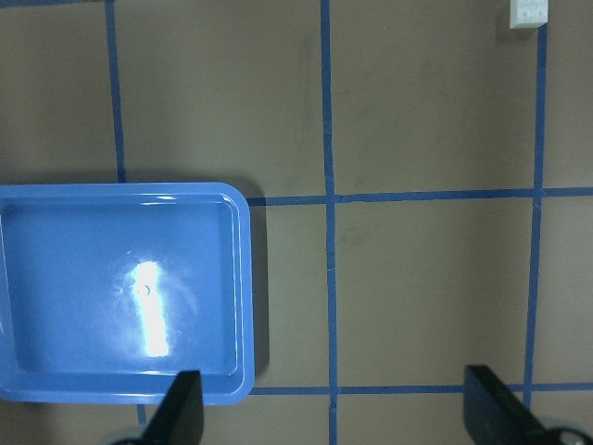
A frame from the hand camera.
Guess how far point (x=530, y=421) is from the lens.
4.4 in

Tell me how far it is between point (x=132, y=353) and point (x=282, y=104).
14.1 in

How far into the scene is point (x=522, y=117), counting from the camera?
19.1 in

Checking: how far is point (x=543, y=307) from my camera right now?
20.2 in

Point (x=67, y=317) is how far from the camera?
21.2 in

If I drew a straight line from point (x=543, y=307) to point (x=522, y=117), how long would it be?
8.9 in

